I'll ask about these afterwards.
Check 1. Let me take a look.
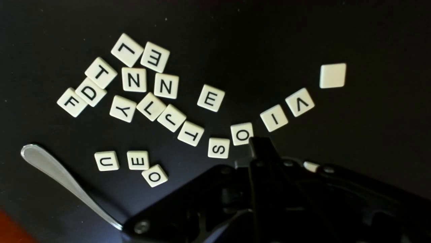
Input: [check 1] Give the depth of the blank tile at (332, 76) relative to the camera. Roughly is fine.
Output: around 20 centimeters
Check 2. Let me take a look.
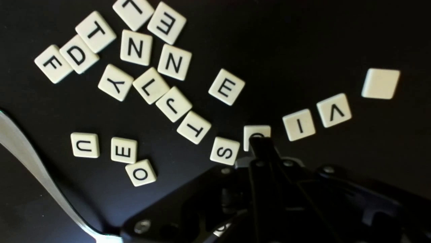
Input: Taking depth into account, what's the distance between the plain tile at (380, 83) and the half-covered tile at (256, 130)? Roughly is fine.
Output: around 9 centimeters
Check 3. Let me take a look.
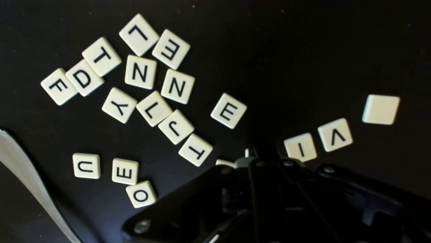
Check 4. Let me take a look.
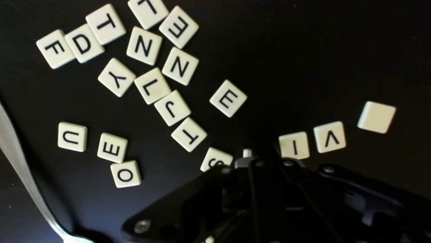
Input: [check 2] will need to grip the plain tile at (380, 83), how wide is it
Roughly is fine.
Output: around 2 centimeters
